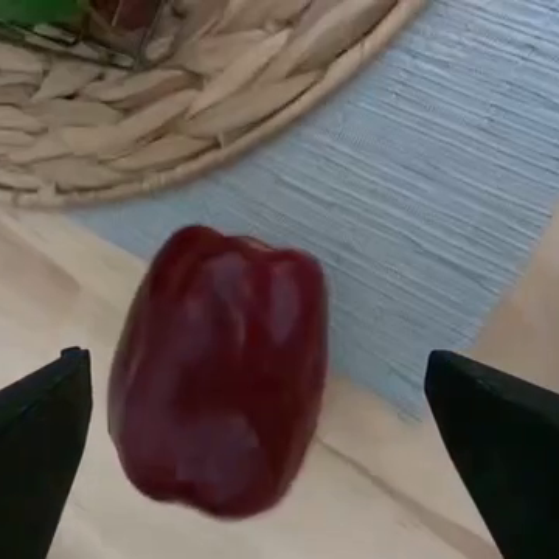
Prompt: Estimate the camera's range to the dark red fruit at column 221, row 370. In m, please. A rough figure will do.
Response: 0.13

Prompt: Does the dark red fruit at column 221, row 370 stretch wider than 0.1 m? Reply YES or NO.
Response: NO.

Prompt: how far away is the grey mat at column 472, row 171 from the camera in this shot
In m, please. A rough figure will do.
Response: 0.16

